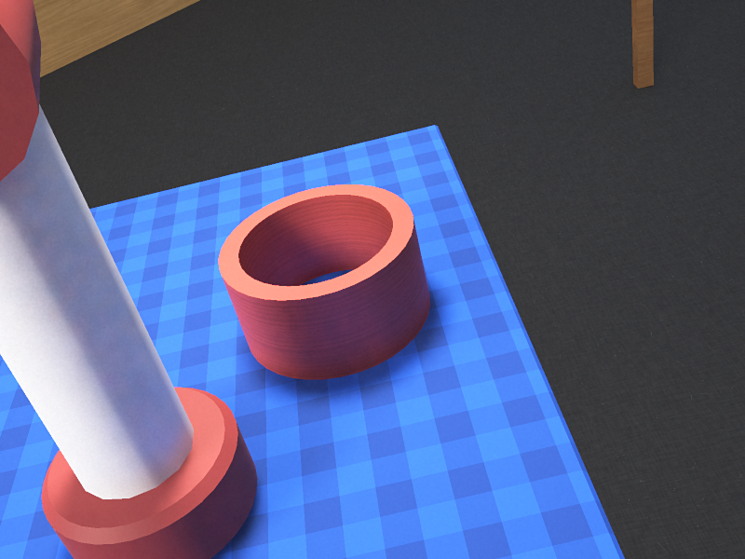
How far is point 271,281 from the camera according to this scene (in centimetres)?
43.8

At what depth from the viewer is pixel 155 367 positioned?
0.980ft

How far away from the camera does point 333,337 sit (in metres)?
0.375

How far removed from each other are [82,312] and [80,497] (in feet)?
0.285

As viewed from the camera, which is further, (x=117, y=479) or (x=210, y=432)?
(x=210, y=432)

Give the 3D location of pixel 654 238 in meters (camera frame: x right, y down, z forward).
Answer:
(0.570, -0.084, 1.691)

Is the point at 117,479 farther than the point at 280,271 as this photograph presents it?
No

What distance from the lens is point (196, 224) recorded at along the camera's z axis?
53.2 centimetres

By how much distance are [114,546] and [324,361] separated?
0.409ft

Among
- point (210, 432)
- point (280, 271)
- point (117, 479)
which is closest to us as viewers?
point (117, 479)

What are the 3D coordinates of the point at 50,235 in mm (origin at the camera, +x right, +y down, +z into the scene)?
(-96, -13, 250)

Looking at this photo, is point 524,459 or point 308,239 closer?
point 524,459

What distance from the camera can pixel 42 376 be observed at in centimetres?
27.2

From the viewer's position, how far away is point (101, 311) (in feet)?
0.886

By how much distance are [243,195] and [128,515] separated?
0.288 metres

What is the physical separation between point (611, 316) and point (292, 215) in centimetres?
120.2

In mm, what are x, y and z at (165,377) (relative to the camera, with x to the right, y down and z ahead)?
(-76, 36, 308)

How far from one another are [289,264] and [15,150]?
232 millimetres

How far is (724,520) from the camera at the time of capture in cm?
115.3

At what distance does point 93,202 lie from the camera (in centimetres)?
234.5

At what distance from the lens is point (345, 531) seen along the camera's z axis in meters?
0.318

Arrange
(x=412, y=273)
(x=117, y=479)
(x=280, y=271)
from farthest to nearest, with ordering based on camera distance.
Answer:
(x=280, y=271) → (x=412, y=273) → (x=117, y=479)

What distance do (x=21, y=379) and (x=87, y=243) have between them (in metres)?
0.054
